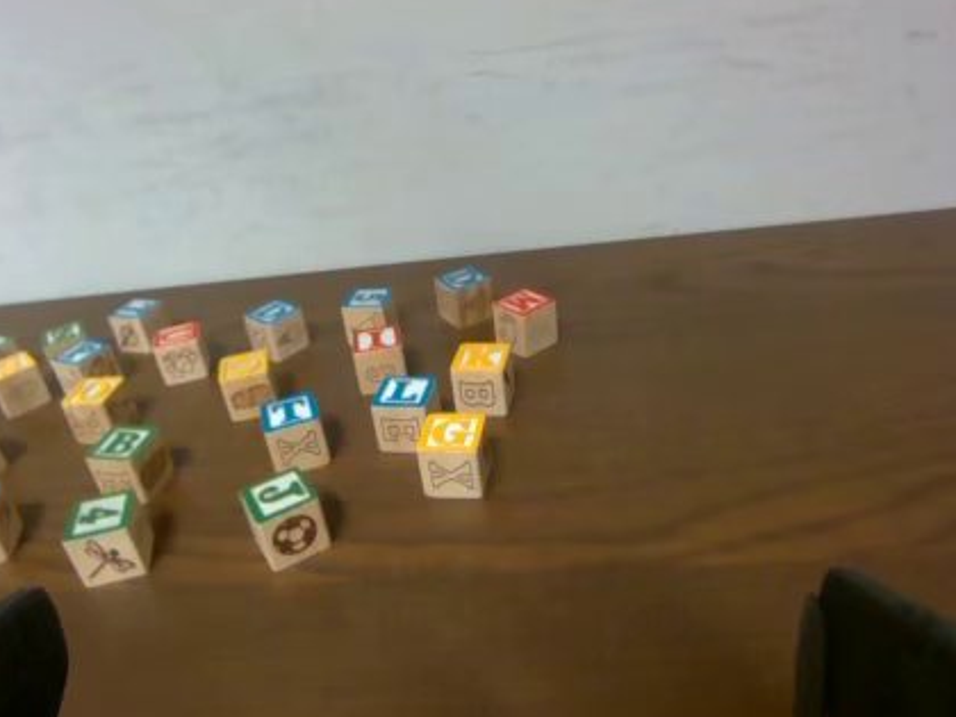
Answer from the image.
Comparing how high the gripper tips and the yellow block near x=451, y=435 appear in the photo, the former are lower.
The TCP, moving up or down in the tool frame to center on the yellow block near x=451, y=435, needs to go 10 centimeters down.
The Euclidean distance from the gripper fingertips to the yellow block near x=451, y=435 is 26 centimeters.
